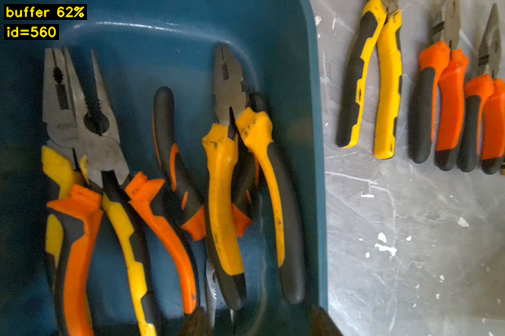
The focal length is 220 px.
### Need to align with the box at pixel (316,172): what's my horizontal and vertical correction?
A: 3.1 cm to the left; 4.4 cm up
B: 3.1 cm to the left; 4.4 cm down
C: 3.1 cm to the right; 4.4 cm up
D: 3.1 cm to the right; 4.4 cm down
C

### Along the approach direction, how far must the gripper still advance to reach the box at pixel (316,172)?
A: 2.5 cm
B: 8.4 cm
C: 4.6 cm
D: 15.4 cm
C

